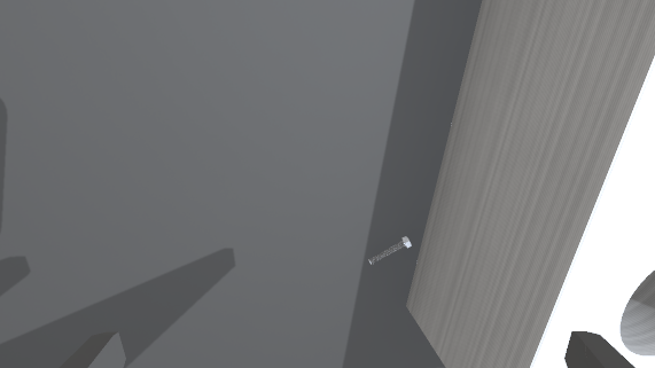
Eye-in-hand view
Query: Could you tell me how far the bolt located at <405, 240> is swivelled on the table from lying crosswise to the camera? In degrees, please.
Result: 26
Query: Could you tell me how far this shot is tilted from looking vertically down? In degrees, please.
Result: 25
